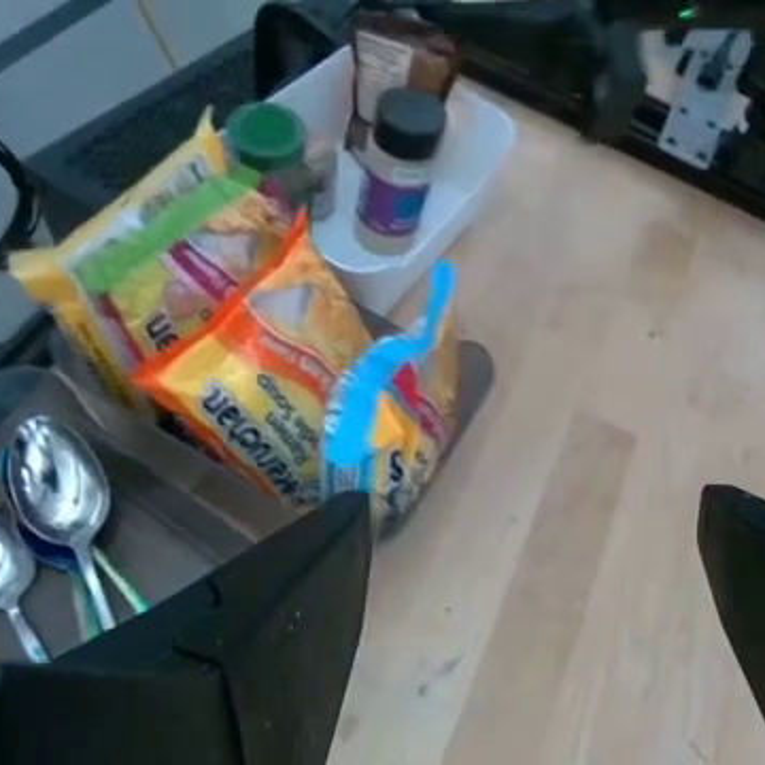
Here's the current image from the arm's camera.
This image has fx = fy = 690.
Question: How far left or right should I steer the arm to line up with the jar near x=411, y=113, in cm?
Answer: Best guess: 4.6 cm to the left.

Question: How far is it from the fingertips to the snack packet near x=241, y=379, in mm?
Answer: About 246 mm from the snack packet near x=241, y=379.

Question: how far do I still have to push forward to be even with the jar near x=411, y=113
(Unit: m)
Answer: 0.362 m.

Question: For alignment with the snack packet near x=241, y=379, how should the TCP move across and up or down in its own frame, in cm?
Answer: The gripper should go 11.7 cm to the left and 5.1 cm down.

